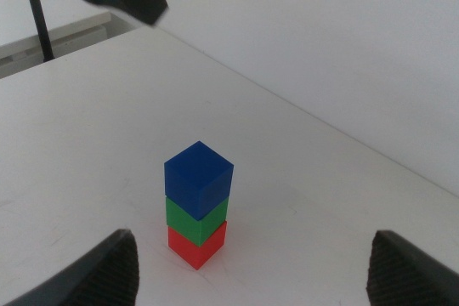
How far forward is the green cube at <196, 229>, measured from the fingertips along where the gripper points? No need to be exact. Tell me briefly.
That'd be 10 in.
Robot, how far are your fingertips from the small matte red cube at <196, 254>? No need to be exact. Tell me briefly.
I estimate 14 in.
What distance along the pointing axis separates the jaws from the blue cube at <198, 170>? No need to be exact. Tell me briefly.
That'd be 10 in.
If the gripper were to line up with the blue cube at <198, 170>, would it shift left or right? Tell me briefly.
Going by the photo, left.
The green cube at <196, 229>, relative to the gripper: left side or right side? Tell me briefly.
Looks like left.
